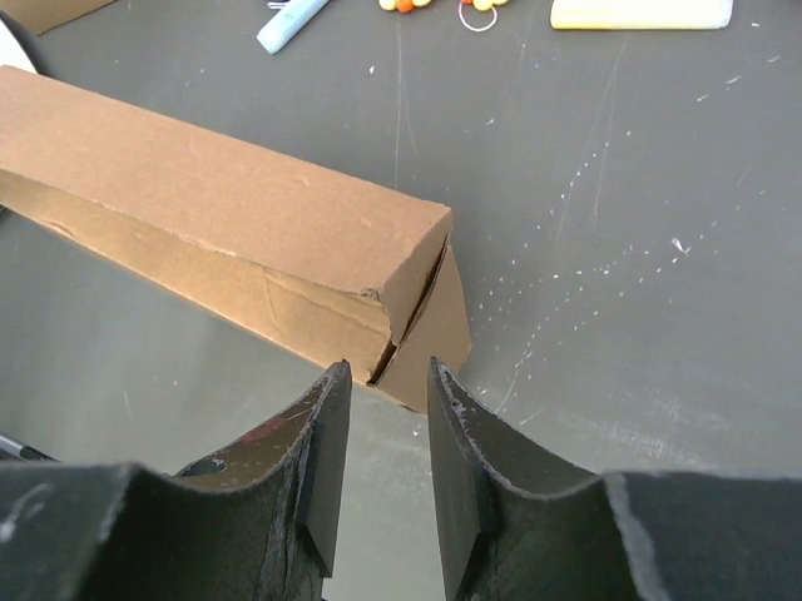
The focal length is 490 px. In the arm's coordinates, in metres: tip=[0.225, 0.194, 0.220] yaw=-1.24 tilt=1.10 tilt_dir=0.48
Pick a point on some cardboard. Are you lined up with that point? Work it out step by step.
Cardboard: at (330, 263)
Going straight down, the gripper lands at: (471, 394)
Gap right in the picture ~ -0.021 m
Gap up in the picture ~ 0.036 m
Picture right, in the arm's axes = (cos(yaw), sin(yaw)) = (cos(-1.24), sin(-1.24)) = (0.325, -0.946)
Picture up, in the arm's axes = (-sin(yaw), cos(yaw)) = (0.946, 0.325)
Move = gap right * picture right + gap up * picture up = -0.021 * (0.325, -0.946) + 0.036 * (0.946, 0.325) = (0.027, 0.032) m
New position = tip + move = (0.225, 0.194) + (0.027, 0.032) = (0.252, 0.226) m
Length of the move = sqrt(0.027**2 + 0.032**2) = 0.042 m
Lined up (within 0.02 m)? 0.042 >= 0.02, so no
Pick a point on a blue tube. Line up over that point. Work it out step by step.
Blue tube: at (271, 43)
Going straight down, the gripper lands at: (471, 394)
Gap right in the picture ~ -0.163 m
Gap up in the picture ~ 0.300 m
Picture right, in the arm's axes = (cos(yaw), sin(yaw)) = (cos(-1.24), sin(-1.24)) = (0.325, -0.946)
Picture up, in the arm's axes = (-sin(yaw), cos(yaw)) = (0.946, 0.325)
Move = gap right * picture right + gap up * picture up = -0.163 * (0.325, -0.946) + 0.300 * (0.946, 0.325) = (0.231, 0.252) m
New position = tip + move = (0.225, 0.194) + (0.231, 0.252) = (0.456, 0.446) m
Length of the move = sqrt(0.231**2 + 0.252**2) = 0.342 m
Already lined up (within 0.02 m)? 0.342 >= 0.02, so no
